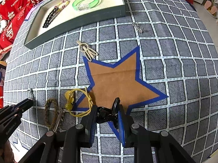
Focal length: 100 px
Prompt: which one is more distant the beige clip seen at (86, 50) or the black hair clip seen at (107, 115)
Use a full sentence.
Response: Seen from the camera, of the beige clip seen at (86, 50) and the black hair clip seen at (107, 115) the further one is the beige clip.

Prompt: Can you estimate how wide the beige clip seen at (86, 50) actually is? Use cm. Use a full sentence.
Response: The beige clip seen at (86, 50) measures 1.9 cm across.

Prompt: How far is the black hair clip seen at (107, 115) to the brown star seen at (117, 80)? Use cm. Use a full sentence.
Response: The Euclidean distance from the black hair clip seen at (107, 115) to the brown star seen at (117, 80) measures 6.4 cm.

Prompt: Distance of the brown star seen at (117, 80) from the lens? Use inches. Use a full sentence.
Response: The range from the camera to the brown star seen at (117, 80) is 6.3 in.

